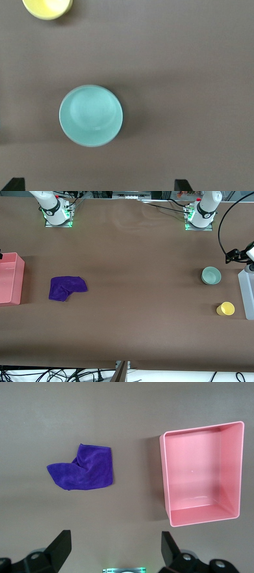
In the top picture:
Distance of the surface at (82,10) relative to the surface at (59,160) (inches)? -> approx 12.7 inches
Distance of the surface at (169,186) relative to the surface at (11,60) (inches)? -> approx 17.2 inches
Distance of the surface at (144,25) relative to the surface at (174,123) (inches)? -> approx 8.3 inches
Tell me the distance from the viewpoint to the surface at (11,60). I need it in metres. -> Around 0.482 metres.
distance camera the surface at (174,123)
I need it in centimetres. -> About 53.8 centimetres.
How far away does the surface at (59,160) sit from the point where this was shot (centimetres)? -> 55.5 centimetres or so.
